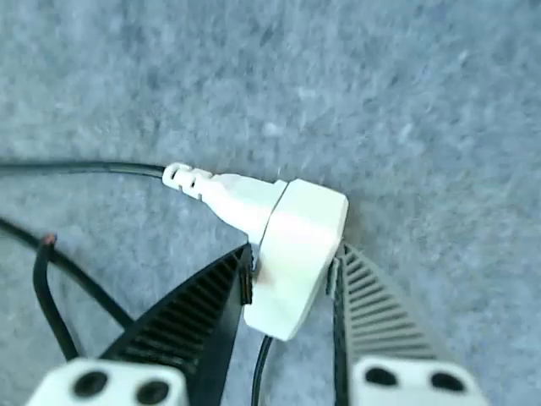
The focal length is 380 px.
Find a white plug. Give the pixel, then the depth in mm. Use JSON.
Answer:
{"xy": [304, 222], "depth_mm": 117}

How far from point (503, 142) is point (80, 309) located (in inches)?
6.95

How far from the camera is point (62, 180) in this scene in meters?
0.142

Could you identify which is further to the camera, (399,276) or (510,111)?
(399,276)

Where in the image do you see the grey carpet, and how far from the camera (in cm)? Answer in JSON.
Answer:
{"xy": [406, 94], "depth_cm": 12.0}

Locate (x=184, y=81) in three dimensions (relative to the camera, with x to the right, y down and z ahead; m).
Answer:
(-0.028, -0.039, 0.123)

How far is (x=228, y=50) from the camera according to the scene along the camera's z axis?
4.65 inches

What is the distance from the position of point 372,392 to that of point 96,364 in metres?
0.053

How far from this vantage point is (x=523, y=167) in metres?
0.126

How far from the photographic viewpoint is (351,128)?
0.411ft

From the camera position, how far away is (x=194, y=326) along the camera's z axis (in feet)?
0.303

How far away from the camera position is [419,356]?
80 mm

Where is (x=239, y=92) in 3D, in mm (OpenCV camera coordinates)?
(-10, -35, 123)

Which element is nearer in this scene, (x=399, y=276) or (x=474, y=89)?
(x=474, y=89)

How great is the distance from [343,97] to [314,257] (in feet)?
0.168

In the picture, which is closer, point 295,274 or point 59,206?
point 295,274

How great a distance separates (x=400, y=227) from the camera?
0.457ft

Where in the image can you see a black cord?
(85, 167)

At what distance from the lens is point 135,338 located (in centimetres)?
8.6

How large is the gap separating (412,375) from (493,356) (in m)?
0.114
